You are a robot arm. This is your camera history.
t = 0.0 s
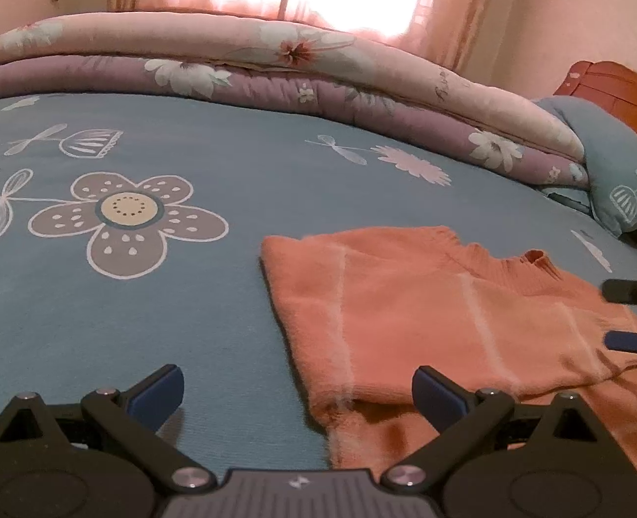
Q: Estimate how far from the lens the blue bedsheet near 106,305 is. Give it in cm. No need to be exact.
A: 19 cm
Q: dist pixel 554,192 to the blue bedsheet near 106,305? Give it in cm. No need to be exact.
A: 102 cm
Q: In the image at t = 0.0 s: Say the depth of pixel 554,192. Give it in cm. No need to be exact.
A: 83 cm
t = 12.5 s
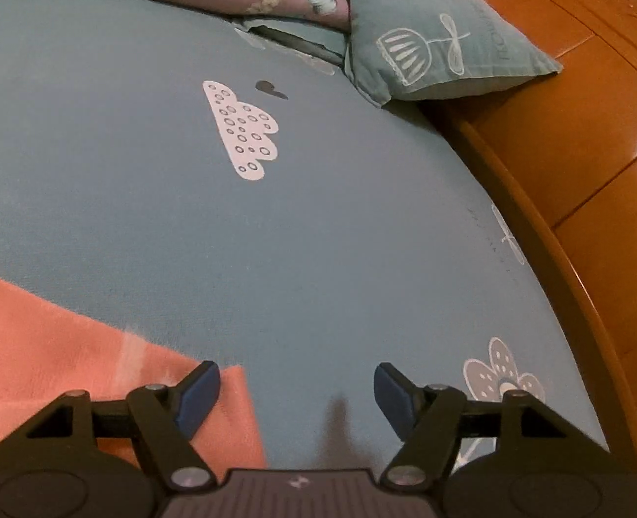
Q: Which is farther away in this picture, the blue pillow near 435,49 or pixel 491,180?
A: Pixel 491,180
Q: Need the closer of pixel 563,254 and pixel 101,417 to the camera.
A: Pixel 101,417
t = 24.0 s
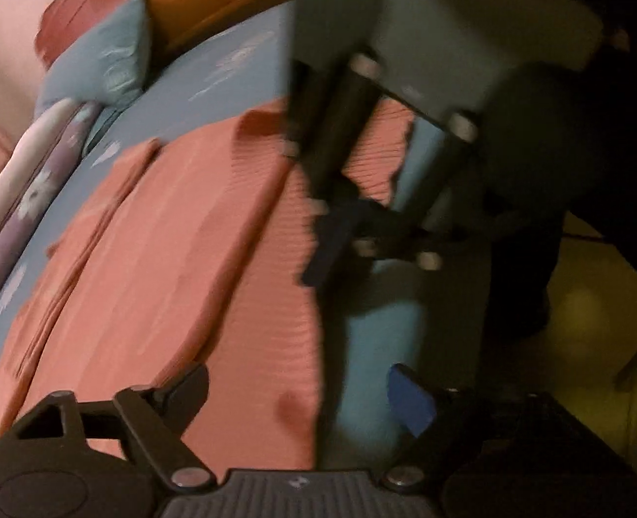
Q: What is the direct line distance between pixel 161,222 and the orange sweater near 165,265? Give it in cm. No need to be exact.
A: 7 cm
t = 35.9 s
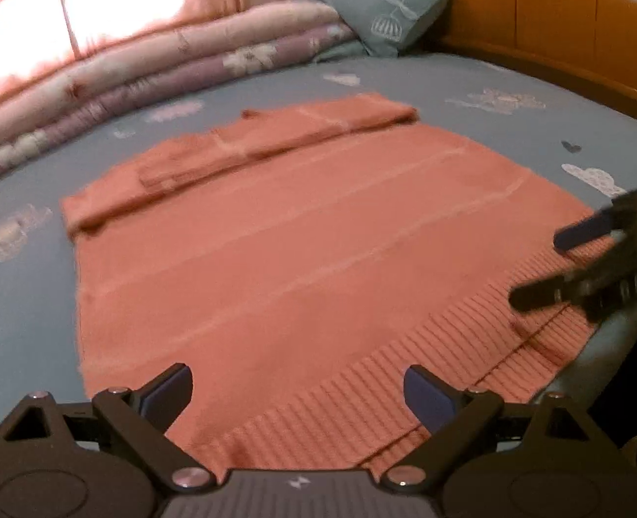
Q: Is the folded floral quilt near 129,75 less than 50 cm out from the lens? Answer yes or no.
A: No
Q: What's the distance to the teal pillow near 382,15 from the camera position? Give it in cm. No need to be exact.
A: 95 cm
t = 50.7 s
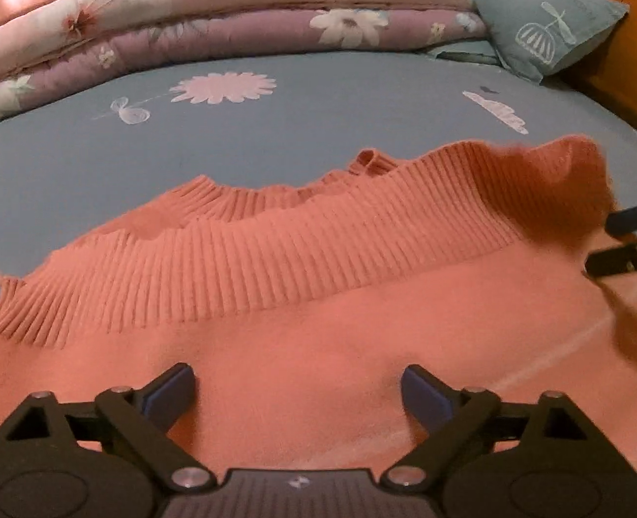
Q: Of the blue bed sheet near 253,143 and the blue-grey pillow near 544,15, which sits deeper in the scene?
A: The blue-grey pillow
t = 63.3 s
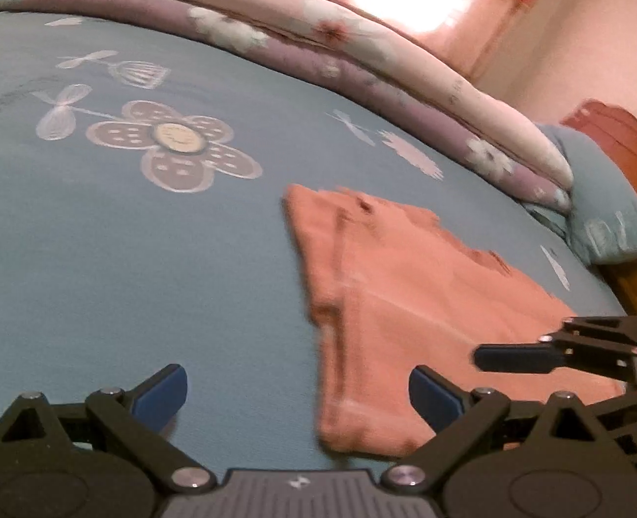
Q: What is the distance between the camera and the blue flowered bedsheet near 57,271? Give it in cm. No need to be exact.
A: 18 cm
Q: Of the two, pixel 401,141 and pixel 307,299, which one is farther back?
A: Pixel 401,141
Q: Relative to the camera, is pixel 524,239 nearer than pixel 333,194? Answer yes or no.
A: No
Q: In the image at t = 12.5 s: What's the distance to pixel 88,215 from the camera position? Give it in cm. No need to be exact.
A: 17 cm
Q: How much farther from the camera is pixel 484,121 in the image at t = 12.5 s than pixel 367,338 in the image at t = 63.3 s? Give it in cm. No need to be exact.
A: 41 cm
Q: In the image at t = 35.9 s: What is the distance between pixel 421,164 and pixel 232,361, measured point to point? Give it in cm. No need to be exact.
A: 29 cm
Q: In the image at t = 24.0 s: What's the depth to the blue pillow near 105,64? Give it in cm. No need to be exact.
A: 88 cm
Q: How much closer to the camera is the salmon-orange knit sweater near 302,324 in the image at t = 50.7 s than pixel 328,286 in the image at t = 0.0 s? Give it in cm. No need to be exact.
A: 6 cm
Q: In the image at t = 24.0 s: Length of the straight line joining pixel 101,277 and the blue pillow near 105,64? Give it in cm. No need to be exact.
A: 91 cm
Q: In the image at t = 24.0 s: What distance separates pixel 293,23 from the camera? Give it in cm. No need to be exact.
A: 11 cm
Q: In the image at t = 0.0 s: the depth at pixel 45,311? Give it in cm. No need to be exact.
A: 17 cm
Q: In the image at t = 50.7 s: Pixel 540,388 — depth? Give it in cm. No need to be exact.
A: 15 cm
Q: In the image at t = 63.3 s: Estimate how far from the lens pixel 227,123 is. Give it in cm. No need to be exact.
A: 42 cm
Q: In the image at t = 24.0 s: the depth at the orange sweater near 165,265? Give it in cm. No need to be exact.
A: 29 cm
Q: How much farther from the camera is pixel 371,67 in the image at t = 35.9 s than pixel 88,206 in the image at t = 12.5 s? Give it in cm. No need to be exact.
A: 71 cm
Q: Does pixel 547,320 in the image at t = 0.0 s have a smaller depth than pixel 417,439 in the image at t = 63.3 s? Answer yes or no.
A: No
